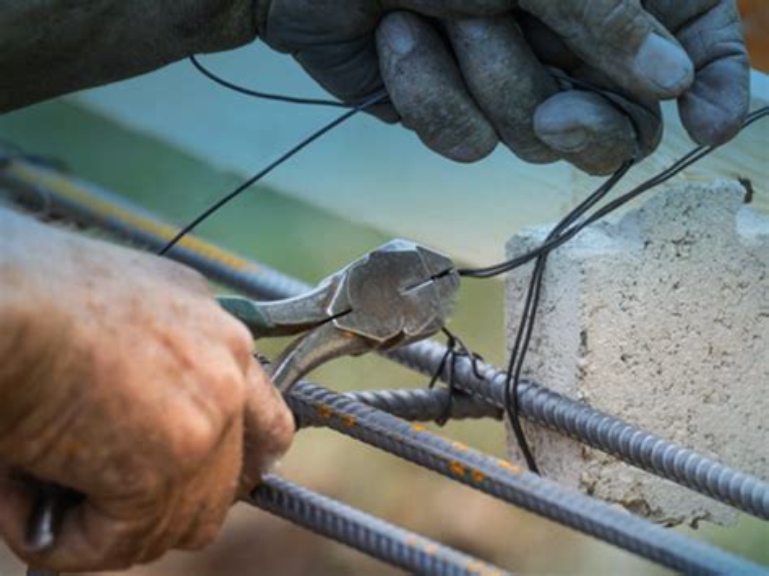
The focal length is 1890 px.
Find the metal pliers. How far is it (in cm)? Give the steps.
Pixel: (356, 309)
Edges: (257, 338), (458, 275)
Size in the image = √((458 - 257)² + (338 - 275)²) = 211 px
Real size ≈ 8.4 cm
Distance from the camera = focal length × real size / size in the image = 1890 × 8.4 / 211 = 75.2 cm
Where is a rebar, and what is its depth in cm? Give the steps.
Pixel: (427, 404)
Edges: (344, 395), (500, 411)
Size in the image = √((500 - 344)² + (411 - 395)²) = 157 px
Real size ≈ 7.1 cm
Distance from the camera = focal length × real size / size in the image = 1890 × 7.1 / 157 = 85.5 cm
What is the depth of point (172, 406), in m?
0.604
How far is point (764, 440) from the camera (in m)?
0.859
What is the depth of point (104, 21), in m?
0.794
